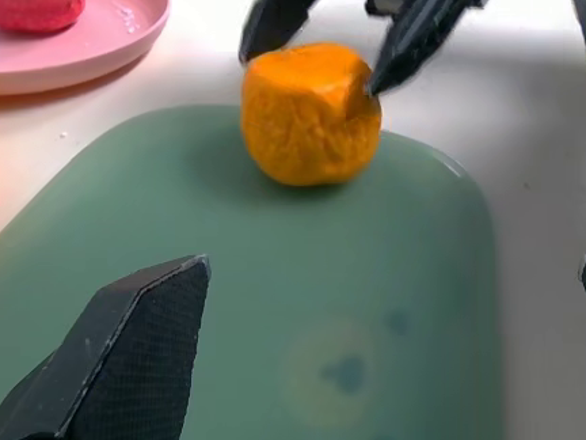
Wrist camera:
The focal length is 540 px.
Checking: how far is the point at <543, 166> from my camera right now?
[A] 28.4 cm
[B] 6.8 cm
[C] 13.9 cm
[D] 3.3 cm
A
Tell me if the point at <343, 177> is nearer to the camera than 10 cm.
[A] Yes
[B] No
B
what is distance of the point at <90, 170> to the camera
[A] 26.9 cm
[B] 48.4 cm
A
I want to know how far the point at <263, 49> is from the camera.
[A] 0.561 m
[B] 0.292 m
B
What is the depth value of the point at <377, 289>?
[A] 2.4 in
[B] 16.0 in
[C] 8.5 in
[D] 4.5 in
C
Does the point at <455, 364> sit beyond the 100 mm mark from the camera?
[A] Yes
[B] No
A
